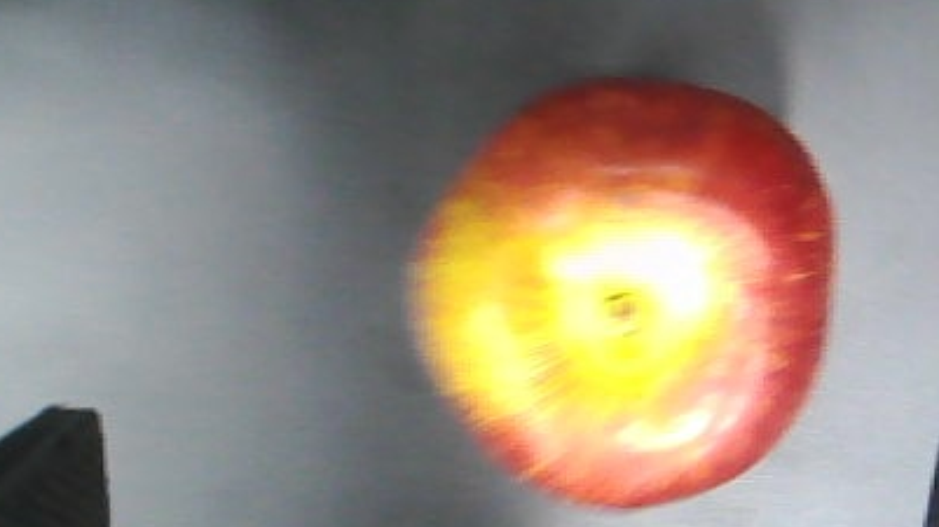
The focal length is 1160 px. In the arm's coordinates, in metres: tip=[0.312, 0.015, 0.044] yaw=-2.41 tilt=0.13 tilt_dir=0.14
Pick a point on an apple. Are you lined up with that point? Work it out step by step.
Apple: pixel (624, 293)
Where the gripper would land: (564, 285)
Offset right in the image ≈ 0.009 m
Offset up in the image ≈ 0.000 m
Image right, in the arm's axes = (cos(yaw), sin(yaw)) = (cos(-2.41), sin(-2.41)) = (-0.744, -0.668)
Image up, in the arm's axes = (-sin(yaw), cos(yaw)) = (0.668, -0.744)
Move = offset right × image right + offset up × image up = 0.009 × (-0.744, -0.668) + 0.000 × (0.668, -0.744) = (-0.007, -0.006) m
Goal = tip + move = (0.312, 0.015) + (-0.007, -0.006) = (0.305, 0.009) m
Length of the move = √((-0.007)² + (-0.006)²) = 0.009 m
Lined up (within 0.02 m)? 0.009 < 0.02, so yes
